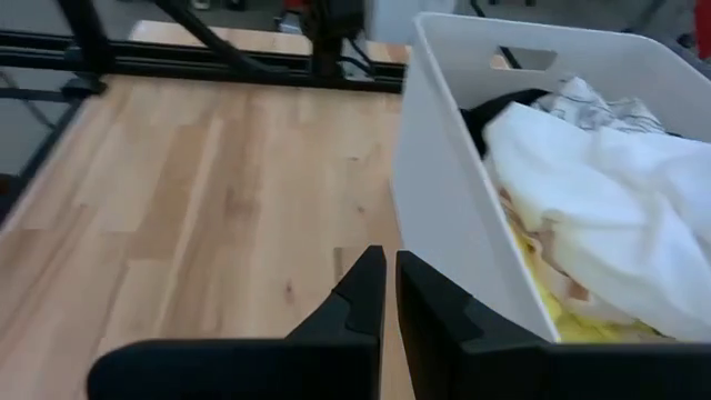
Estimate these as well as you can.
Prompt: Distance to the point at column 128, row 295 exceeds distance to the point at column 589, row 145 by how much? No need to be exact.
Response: 6 centimeters

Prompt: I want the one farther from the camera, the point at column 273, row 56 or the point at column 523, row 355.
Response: the point at column 273, row 56

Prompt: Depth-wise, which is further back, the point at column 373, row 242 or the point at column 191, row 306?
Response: the point at column 373, row 242

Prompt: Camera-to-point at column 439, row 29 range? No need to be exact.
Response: 39 centimeters

